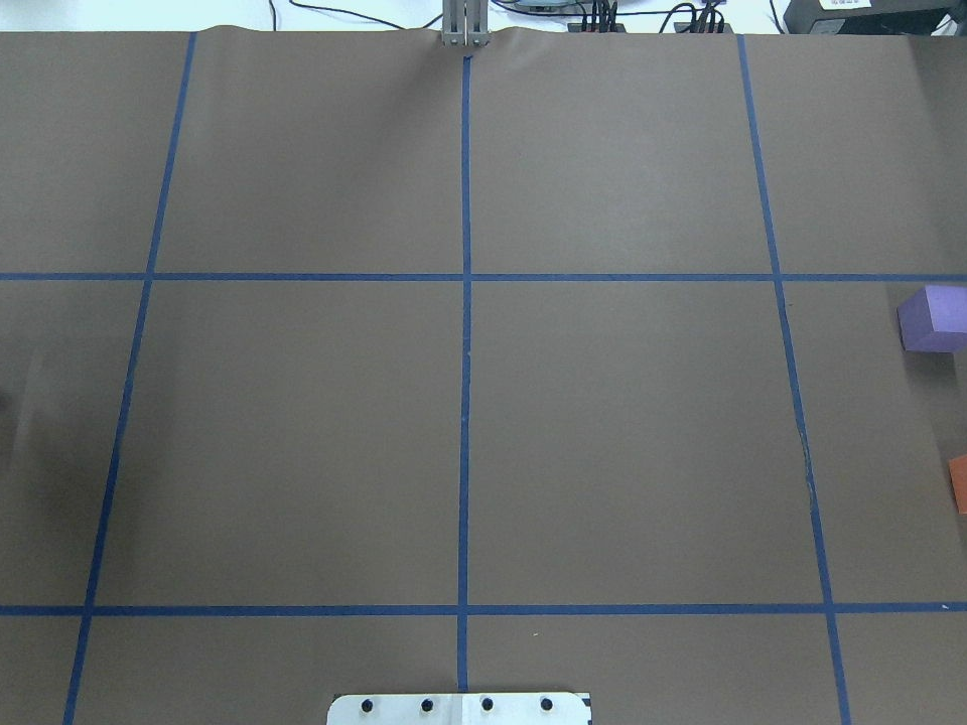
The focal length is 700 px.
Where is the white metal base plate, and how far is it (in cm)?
(465, 709), 71.0 cm
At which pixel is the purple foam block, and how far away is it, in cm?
(937, 318), 82.2 cm
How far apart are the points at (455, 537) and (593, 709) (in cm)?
22.7
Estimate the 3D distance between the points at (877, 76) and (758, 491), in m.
0.664
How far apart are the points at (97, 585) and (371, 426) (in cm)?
34.0
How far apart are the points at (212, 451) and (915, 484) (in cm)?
82.3
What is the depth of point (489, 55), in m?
1.025
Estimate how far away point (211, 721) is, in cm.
71.6
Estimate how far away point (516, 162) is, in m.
0.970
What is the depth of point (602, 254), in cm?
91.5
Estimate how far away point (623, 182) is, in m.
0.953
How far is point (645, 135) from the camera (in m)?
0.983
